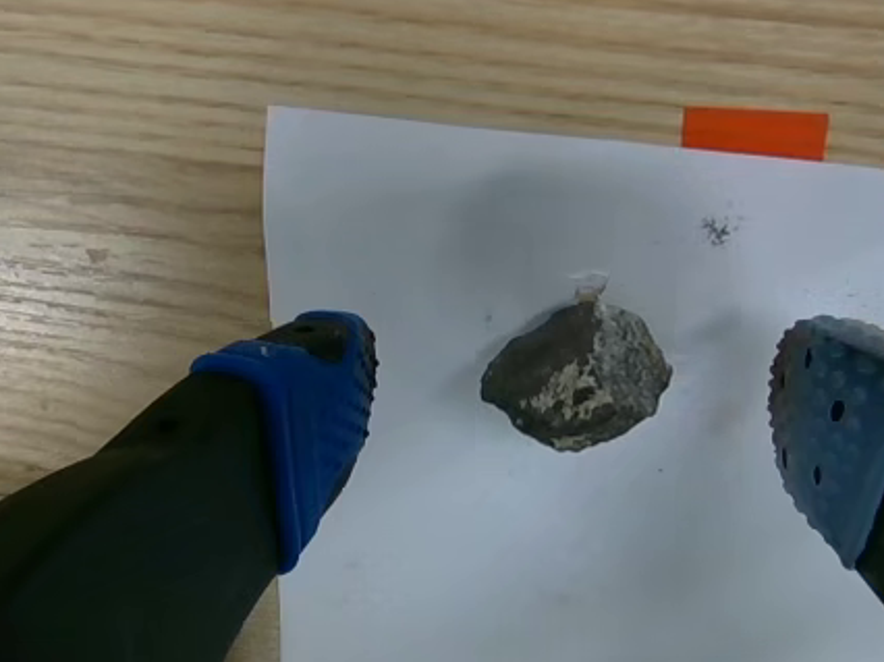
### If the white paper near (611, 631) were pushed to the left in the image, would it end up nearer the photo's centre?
yes

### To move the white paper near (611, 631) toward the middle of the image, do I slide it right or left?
left

